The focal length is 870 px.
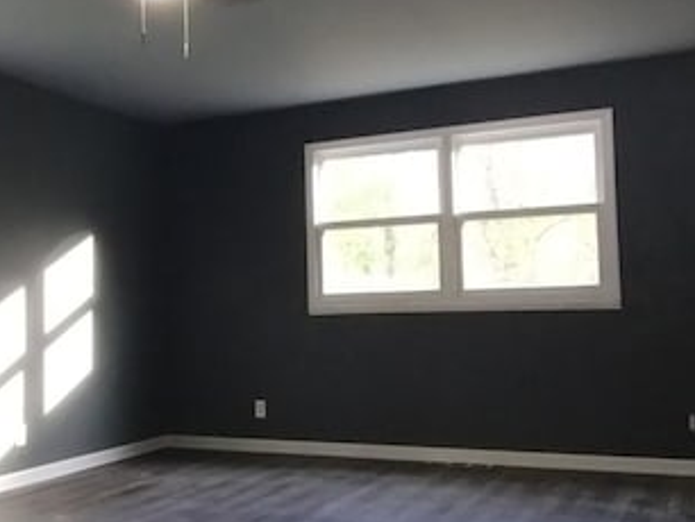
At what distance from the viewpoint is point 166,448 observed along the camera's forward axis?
21.9ft

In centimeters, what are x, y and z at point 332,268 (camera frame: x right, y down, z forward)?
(-12, 6, 648)

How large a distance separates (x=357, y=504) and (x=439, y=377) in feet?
5.36

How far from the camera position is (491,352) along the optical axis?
5.98m

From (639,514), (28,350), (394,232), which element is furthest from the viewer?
(394,232)

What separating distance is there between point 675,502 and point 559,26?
2.59 metres

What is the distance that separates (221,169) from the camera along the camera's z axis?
22.3 feet

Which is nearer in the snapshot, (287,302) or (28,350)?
(28,350)

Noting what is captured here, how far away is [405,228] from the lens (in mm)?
6276

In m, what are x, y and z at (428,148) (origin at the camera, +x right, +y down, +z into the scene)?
(0.55, -0.79, 6.25)

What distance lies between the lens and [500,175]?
19.9 ft

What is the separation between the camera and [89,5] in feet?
13.7

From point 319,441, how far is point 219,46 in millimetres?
2965

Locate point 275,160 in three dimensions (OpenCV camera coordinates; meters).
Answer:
(-0.56, -0.77, 6.62)

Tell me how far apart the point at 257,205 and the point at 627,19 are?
2927 mm

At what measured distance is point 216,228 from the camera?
22.3 feet

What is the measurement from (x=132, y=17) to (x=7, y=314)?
2043 mm

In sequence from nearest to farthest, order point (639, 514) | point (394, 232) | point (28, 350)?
point (639, 514)
point (28, 350)
point (394, 232)

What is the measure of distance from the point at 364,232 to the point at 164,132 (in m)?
1.90

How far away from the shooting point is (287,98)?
20.6 ft

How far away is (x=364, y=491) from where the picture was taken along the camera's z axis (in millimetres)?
5029

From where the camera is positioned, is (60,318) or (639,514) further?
(60,318)

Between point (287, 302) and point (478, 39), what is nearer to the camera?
point (478, 39)
